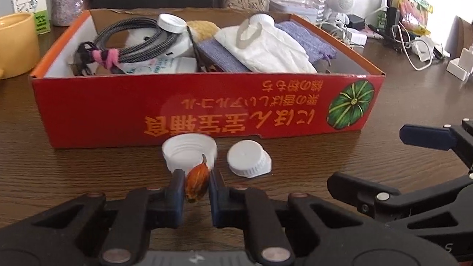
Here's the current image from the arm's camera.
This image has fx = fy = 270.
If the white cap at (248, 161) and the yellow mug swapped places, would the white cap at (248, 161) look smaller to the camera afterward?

Yes.

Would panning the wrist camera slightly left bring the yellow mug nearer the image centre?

Yes.

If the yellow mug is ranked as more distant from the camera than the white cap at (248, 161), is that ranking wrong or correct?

Correct.

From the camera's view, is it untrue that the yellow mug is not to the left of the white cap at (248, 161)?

Yes.

